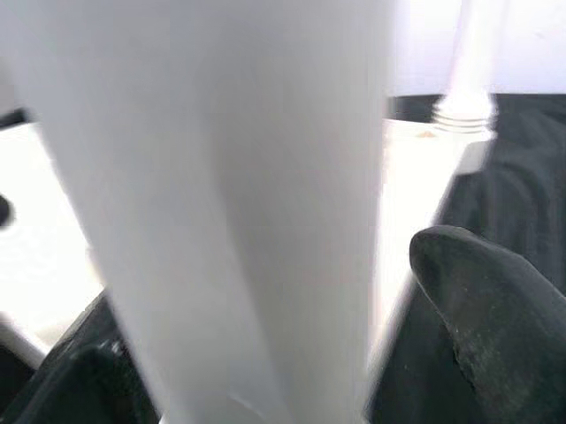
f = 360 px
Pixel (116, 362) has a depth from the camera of 6.2 cm.
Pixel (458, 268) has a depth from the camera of 7.2 cm.
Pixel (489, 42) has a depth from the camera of 27.1 cm.
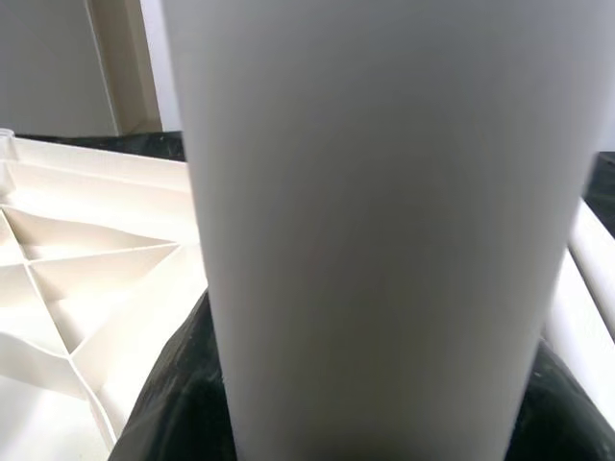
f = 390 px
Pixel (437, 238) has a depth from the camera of 5.0 cm.
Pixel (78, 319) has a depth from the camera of 21.8 cm.
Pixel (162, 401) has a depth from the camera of 5.7 cm.
